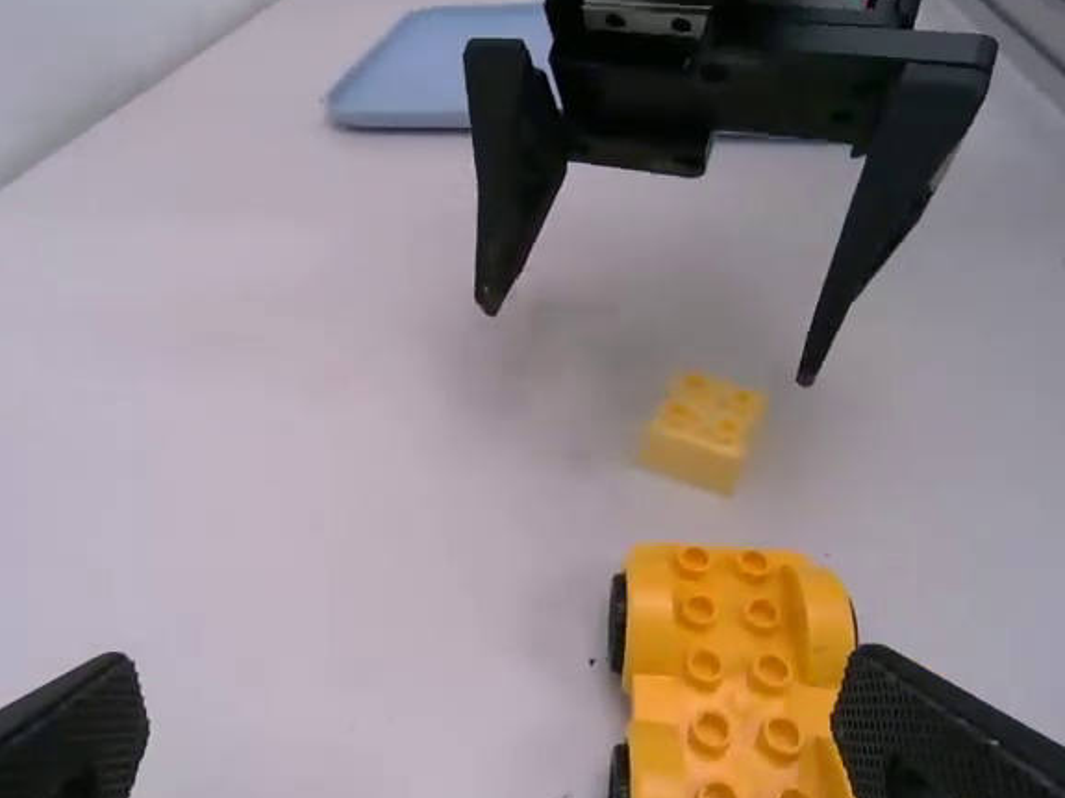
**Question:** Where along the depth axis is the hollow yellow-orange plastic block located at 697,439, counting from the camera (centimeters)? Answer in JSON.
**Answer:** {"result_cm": 24.0}

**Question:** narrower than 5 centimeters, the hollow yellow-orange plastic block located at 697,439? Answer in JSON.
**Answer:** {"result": true}

